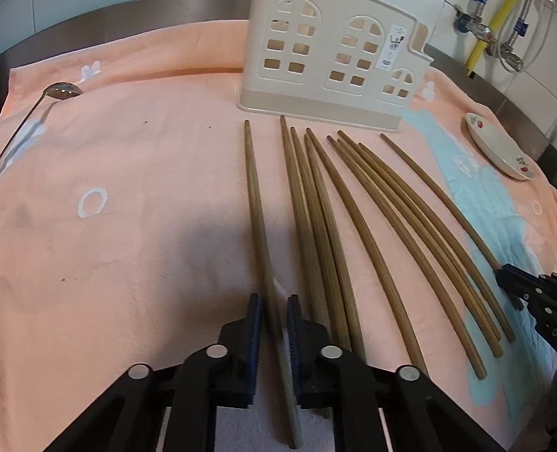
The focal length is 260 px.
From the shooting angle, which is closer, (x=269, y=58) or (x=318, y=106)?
(x=269, y=58)

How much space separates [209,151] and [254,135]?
0.044 meters

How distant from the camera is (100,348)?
0.305 feet

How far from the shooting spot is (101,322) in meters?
0.101

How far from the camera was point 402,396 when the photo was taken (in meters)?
0.051

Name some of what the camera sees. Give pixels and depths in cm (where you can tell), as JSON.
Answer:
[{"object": "cream utensil holder", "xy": [334, 58], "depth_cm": 19.1}, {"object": "long metal ladle", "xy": [64, 91]}]

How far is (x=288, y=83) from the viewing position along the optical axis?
213 millimetres

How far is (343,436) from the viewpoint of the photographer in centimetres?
4.0

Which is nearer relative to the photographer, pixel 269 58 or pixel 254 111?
pixel 269 58

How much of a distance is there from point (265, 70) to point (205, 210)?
0.144 meters

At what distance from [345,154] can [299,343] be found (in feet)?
0.574

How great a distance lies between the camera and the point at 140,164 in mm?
168

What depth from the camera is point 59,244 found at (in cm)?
11.7

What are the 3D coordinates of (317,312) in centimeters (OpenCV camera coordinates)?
(2.1, 4.5, 12.7)

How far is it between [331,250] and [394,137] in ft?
0.640

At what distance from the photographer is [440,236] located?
0.185m

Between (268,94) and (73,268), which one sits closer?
(73,268)

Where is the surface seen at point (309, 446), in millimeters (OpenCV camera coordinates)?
(15, 103, 85)
